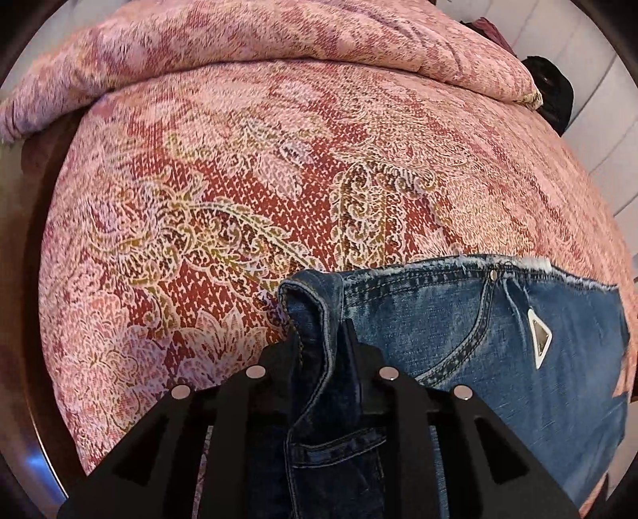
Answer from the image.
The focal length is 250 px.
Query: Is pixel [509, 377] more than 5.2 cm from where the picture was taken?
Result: yep
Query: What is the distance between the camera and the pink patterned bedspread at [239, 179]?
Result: 14.0 cm
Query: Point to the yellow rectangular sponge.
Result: There isn't a yellow rectangular sponge in this view.
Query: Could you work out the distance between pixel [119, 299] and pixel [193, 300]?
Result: 4.4 cm
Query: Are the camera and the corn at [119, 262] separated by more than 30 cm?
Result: I can't tell, because I don't see any corn.
